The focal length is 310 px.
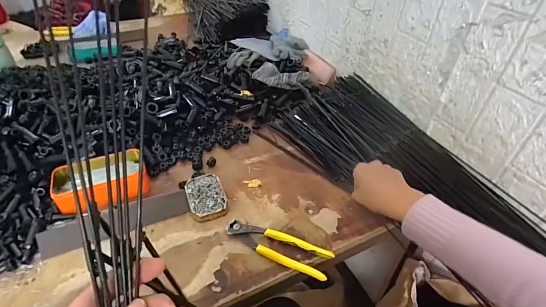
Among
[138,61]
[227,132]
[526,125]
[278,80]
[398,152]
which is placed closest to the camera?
[526,125]

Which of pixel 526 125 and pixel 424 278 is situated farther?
pixel 424 278

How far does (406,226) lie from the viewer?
393 mm

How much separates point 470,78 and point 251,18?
73.4cm

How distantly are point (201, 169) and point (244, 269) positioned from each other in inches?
8.87

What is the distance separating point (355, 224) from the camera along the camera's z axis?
506 millimetres

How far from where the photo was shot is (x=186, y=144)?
24.75 inches

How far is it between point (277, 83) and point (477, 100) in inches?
16.02

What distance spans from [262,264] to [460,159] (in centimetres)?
39.0

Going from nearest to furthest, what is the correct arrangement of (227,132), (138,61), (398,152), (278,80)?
(398,152) → (227,132) → (278,80) → (138,61)

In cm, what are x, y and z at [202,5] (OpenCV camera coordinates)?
(-25.2, -52.9, 112.3)

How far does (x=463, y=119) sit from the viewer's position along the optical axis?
534mm

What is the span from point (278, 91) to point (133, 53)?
47.6cm

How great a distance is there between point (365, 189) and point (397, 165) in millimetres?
134

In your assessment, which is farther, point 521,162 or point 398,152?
point 398,152

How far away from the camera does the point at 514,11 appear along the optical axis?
0.422 m

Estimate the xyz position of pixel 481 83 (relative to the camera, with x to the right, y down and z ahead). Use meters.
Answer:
(0.325, -0.109, 0.489)

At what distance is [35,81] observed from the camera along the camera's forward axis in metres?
0.732

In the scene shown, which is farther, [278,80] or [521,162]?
[278,80]

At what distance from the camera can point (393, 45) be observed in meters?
0.622

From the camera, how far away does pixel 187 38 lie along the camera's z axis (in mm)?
1020

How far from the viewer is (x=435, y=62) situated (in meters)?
0.549

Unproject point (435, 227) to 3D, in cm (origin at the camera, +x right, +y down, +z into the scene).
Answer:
(19.0, 8.6, 36.6)
